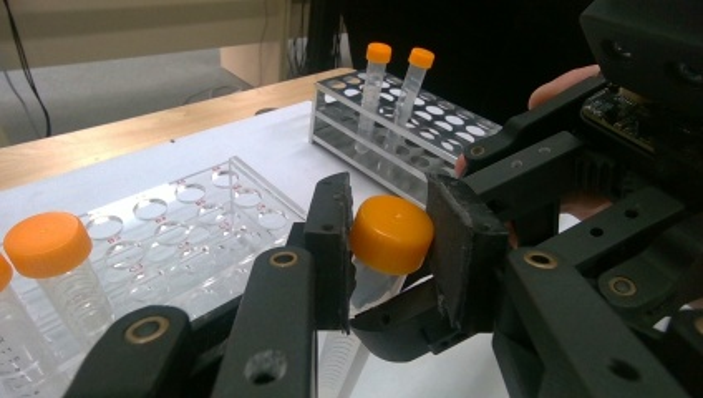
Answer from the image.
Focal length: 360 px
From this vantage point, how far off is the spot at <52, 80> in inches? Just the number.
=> 71.5
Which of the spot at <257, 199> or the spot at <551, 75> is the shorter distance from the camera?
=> spot at <257, 199>
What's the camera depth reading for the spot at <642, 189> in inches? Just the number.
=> 3.9
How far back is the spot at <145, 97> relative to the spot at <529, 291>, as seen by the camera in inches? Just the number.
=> 70.3
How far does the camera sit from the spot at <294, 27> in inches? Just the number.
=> 68.8
